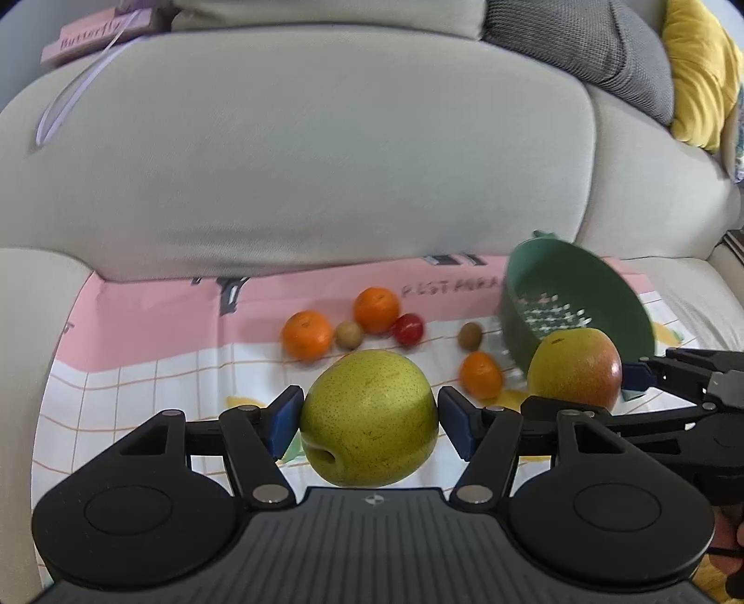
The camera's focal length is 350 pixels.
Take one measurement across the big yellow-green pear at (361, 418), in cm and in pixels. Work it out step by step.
Real size ≈ 5.4 cm
Edge pixels: (300, 418), (437, 418)
Size in the image = 437 − 300 = 137 px
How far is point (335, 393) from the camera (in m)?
0.13
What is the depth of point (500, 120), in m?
0.38
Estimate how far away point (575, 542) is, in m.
0.04
